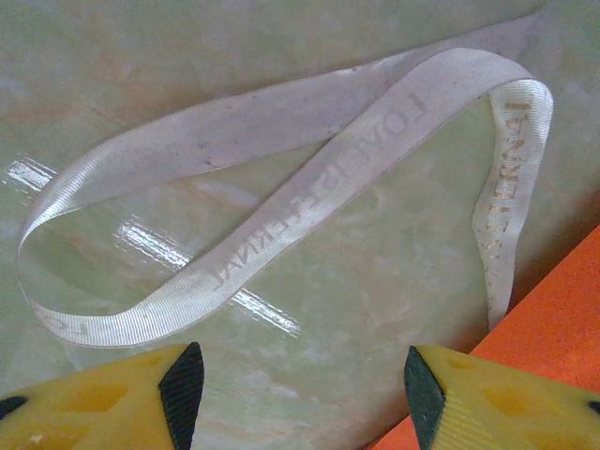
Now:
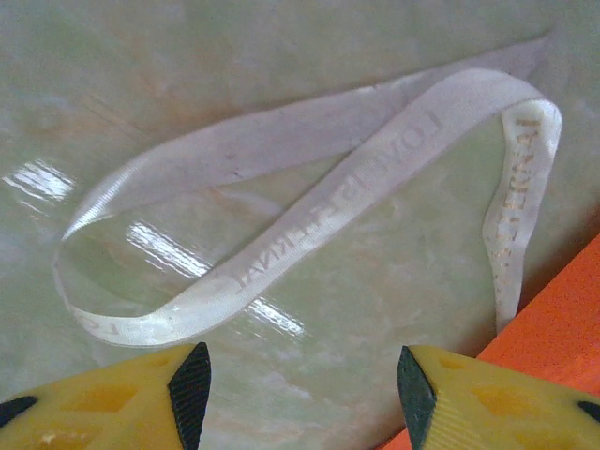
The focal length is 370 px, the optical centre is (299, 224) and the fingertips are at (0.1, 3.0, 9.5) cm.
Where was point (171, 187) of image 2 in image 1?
[140, 178]
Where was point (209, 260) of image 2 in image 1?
[185, 255]
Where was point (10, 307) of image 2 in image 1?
out of view
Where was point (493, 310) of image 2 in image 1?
[485, 305]
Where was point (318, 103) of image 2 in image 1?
[294, 87]
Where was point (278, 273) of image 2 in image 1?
[258, 268]
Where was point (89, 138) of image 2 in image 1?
[47, 125]
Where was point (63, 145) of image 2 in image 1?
[18, 133]
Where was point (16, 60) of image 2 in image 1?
out of view
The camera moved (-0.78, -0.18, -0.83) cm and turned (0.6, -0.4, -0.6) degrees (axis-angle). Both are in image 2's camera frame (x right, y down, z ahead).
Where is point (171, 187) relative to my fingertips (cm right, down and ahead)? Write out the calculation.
In image 1: (140, 178)
Lens distortion: small
Corrected for the turn = (140, 178) rotated by (-0.6, 0.4, 0.6) degrees = (144, 180)
Shift in x = 144 - 171 = -27 px
Pixels from centre = 144 - 299 = -155 px
Depth = (focal length * move right - pixels from centre * move ahead) / shift = (370 * (-0.78) - (-155) * (-0.83)) / (-27) = (-288.6 - 128.65) / (-27) = -417.25 / (-27) = 15.5 cm
Right of the camera = (x - centre x) * depth / focal length = (171 - 299) * 15.5 / 370 = -5.4 cm
Down from the camera = (y - centre y) * depth / focal length = (187 - 224) * 15.5 / 370 = -1.6 cm
Offset = (right, down, depth) - fingertips = (-5.4, -1.6, 15.5) - (0.1, 3.0, 9.5) = (-5.5, -4.6, 6.0) cm
Between the fingers? no
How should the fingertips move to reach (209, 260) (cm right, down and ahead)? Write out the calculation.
In image 1: (185, 255)
Lens distortion: small
Corrected for the turn = (185, 255) rotated by (-0.6, 0.4, 0.6) degrees = (187, 258)
Shift in x = 187 - 209 = -22 px
Pixels from centre = 187 - 299 = -112 px
Depth = (focal length * move right - pixels from centre * move ahead) / shift = (370 * (-0.78) - (-112) * (-0.83)) / (-22) = (-288.6 - 92.96) / (-22) = -381.56 / (-22) = 17.3 cm
Right of the camera = (x - centre x) * depth / focal length = (209 - 299) * 17.3 / 370 = -4.2 cm
Down from the camera = (y - centre y) * depth / focal length = (260 - 224) * 17.3 / 370 = 1.7 cm
Offset = (right, down, depth) - fingertips = (-4.2, 1.7, 17.3) - (0.1, 3.0, 9.5) = (-4.3, -1.3, 7.8) cm
Between the fingers? no
